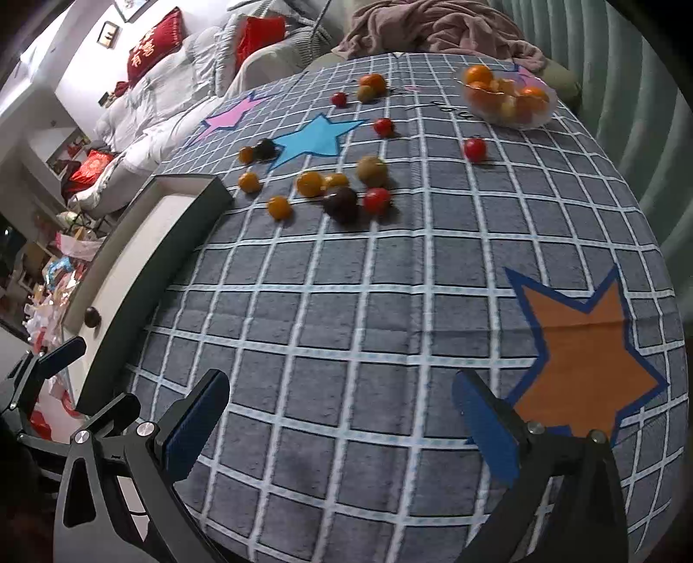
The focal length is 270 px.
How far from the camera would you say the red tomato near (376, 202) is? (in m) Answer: I'd say 0.175 m.
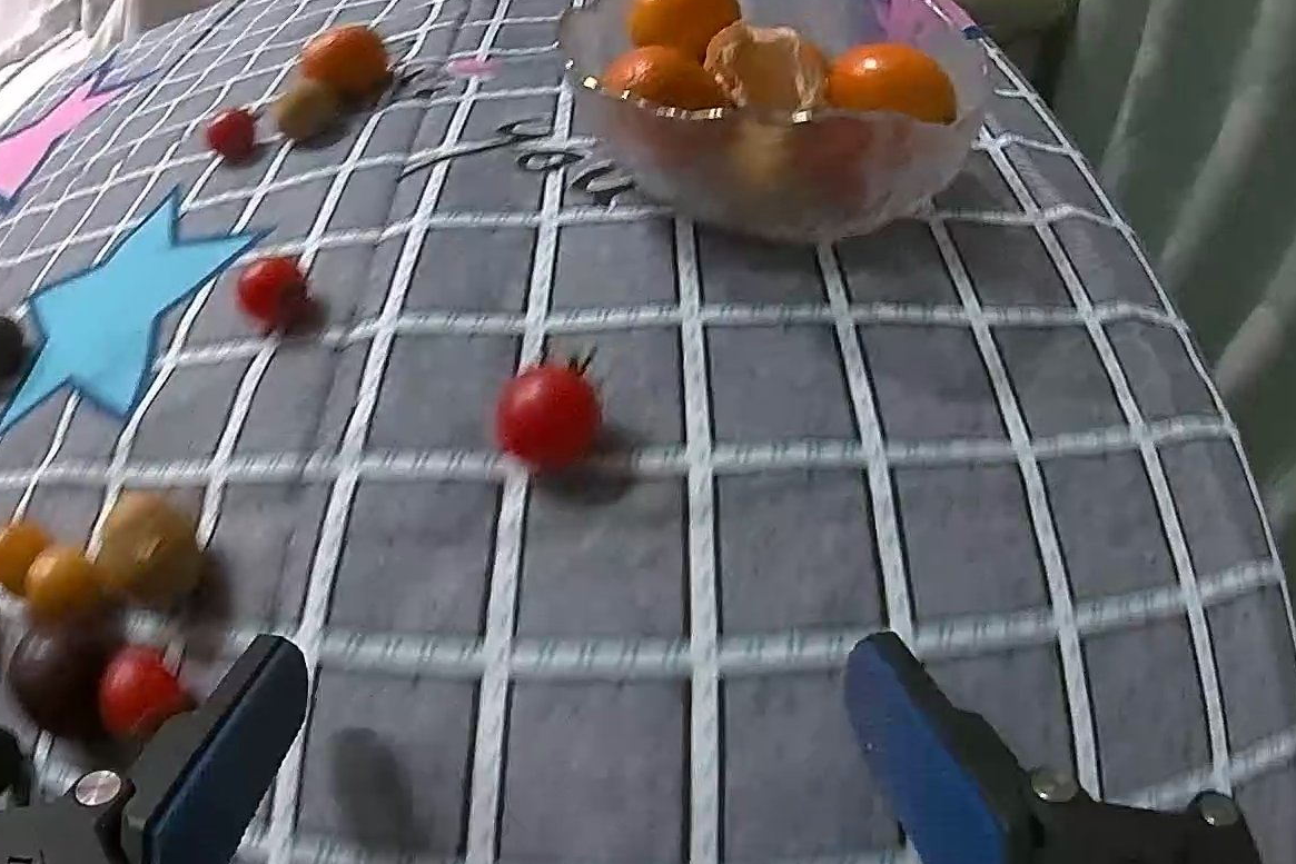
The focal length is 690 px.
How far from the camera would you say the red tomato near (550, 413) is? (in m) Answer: I'd say 0.136 m.
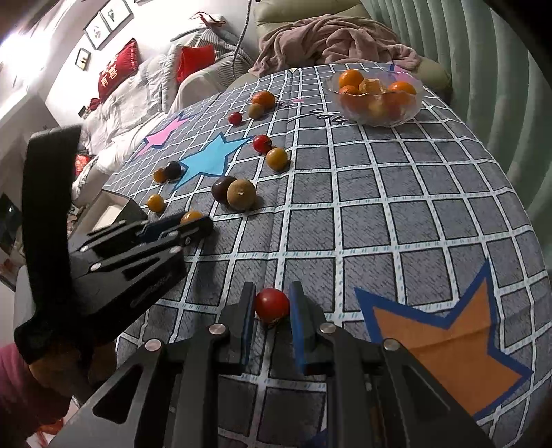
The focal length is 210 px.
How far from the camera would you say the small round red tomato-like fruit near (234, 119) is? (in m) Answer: I'd say 0.303 m.
